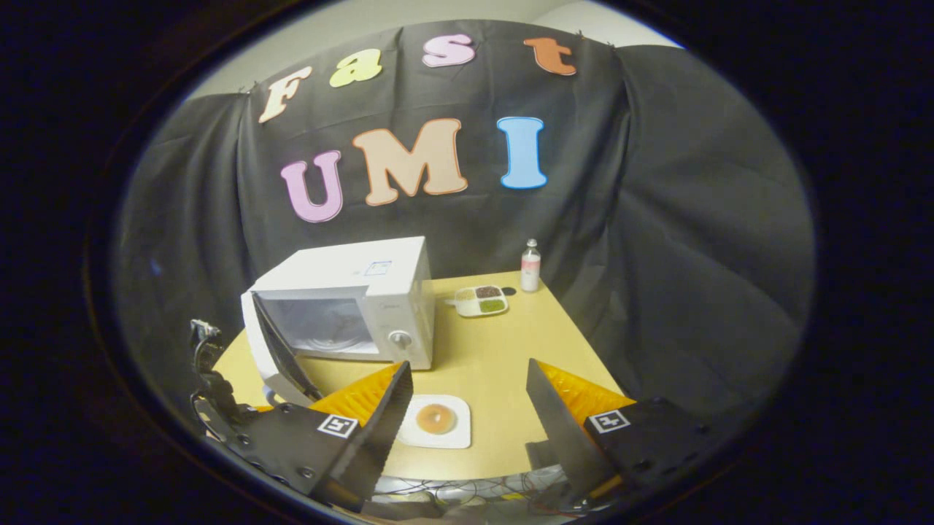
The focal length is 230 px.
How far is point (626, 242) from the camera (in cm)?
77.3
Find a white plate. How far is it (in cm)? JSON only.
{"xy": [455, 439], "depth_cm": 31.8}
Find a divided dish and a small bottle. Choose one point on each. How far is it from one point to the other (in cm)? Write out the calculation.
Divided dish: at (480, 300), depth ≈ 74.5 cm
Small bottle: at (530, 266), depth ≈ 73.2 cm
Difference in the image plane ≈ 20.5 cm
Depth difference = 74.5 - 73.2 = 1.3 cm
Total distance = √(difference in the image plane² + depth difference²) = √(20.5² + 1.3²) = 20.5 cm
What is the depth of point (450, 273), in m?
0.885
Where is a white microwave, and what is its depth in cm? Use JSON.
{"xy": [350, 281], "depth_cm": 42.5}
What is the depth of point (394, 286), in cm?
40.1
